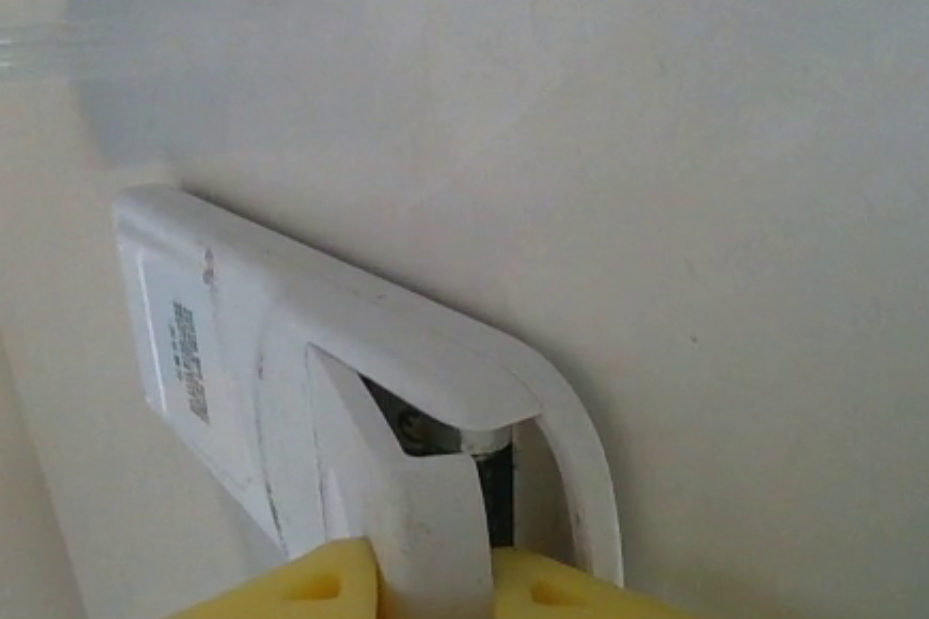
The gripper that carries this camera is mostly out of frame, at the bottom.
end effector advance needed to reach the remote located at [212, 340]:
58 millimeters
lateral gap from the fingertips to the thin white battery cover located at [426, 496]:
left: 2 millimeters
the remote located at [212, 340] L/R of the jaws:
left
Vertical direction from the gripper's centerline to the thin white battery cover located at [426, 496] in wrist view:
up
